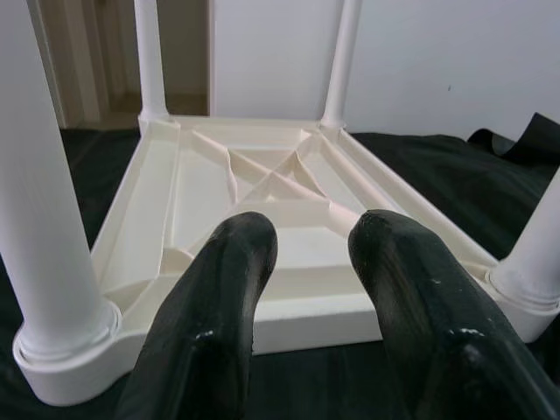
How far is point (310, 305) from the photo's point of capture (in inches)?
9.85

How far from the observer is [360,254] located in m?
0.096

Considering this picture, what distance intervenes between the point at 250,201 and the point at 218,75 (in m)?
0.368

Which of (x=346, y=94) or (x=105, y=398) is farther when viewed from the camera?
(x=346, y=94)

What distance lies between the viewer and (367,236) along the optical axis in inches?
3.61

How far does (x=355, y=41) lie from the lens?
25.15 inches

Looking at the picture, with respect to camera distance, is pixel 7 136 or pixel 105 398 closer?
pixel 7 136

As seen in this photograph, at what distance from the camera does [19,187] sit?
0.456 feet

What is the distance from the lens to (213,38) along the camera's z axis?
61.0cm

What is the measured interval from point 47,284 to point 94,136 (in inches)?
16.78

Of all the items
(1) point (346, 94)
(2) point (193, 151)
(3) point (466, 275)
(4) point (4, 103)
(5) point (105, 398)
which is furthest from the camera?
(1) point (346, 94)

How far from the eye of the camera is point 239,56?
628mm

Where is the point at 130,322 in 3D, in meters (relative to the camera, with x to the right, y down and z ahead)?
(-0.091, 0.067, 0.209)

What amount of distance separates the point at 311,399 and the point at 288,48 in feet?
1.895

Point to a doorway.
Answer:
(176, 52)

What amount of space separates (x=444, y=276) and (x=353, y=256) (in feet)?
0.126

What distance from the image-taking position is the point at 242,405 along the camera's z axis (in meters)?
0.068

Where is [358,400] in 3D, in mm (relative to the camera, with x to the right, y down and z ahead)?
(46, 118, 217)
